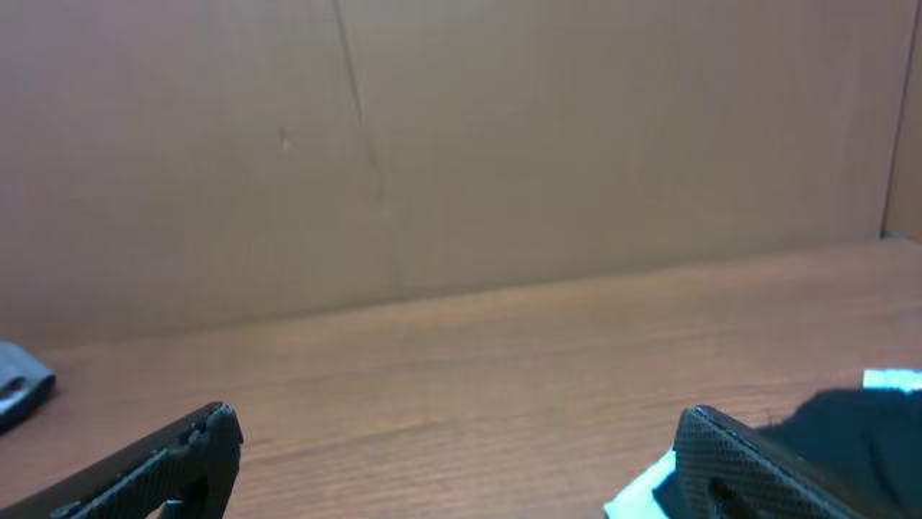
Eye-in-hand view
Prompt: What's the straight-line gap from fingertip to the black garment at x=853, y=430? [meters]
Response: ~0.374 metres.

